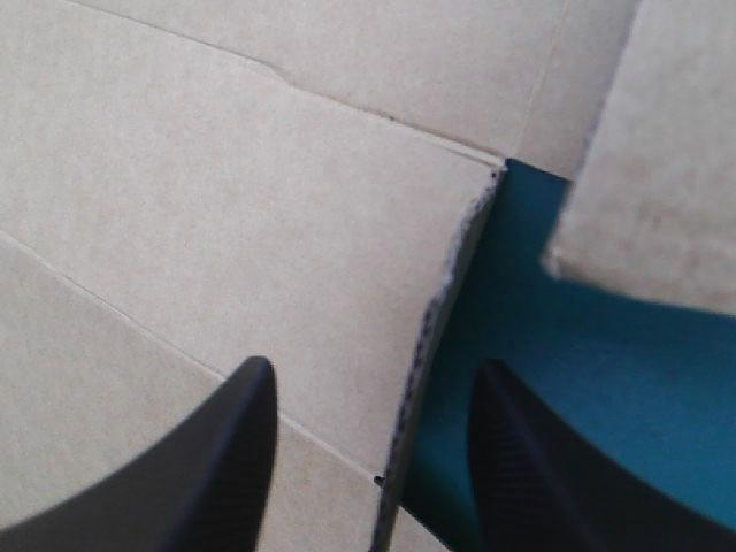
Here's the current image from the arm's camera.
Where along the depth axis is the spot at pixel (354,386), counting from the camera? about 18.7 cm
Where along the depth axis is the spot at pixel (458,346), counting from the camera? about 16.6 cm
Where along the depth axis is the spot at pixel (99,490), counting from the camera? about 7.2 cm
